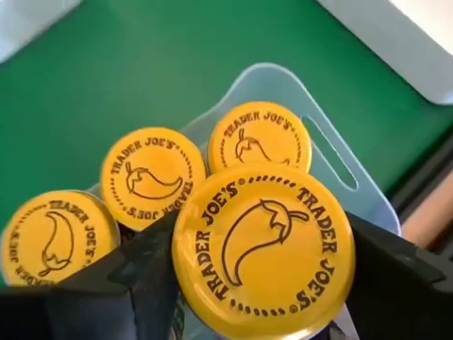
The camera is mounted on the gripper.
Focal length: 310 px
How much do the fingers need to go left or right to get in line with the yellow lid at (x=152, y=169) in centimeters? Positive means right. Answer: -4.6
Euclidean distance, fingertips → the yellow-lidded jar at (x=260, y=133) in centimeters? Answer: 5.0
If the hand keeps moving straight where it points, how far until the fingertips are level with the yellow lid at (x=152, y=169) in centimeters? Answer: 3.5
